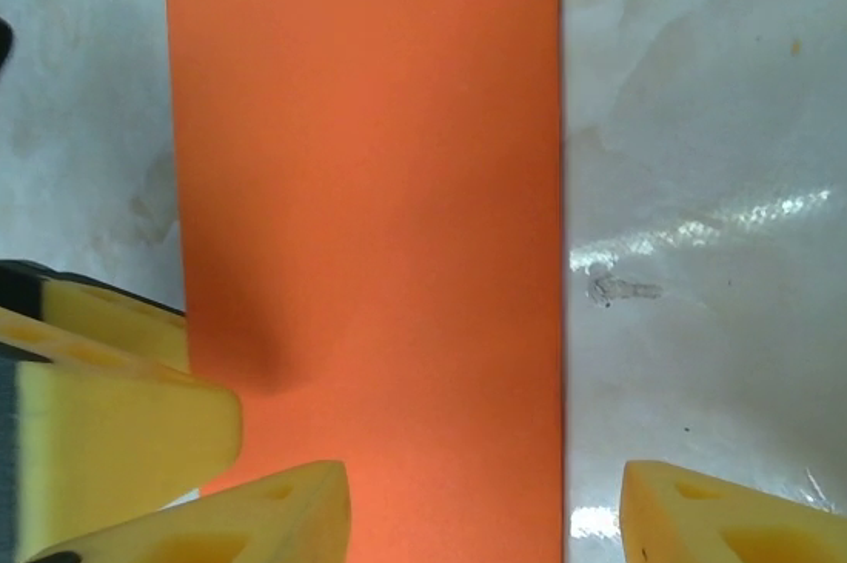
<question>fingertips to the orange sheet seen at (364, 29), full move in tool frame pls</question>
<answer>left by 27 mm, up by 60 mm, forward by 78 mm</answer>
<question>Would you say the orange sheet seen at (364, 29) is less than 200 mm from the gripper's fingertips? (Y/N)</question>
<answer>Y</answer>
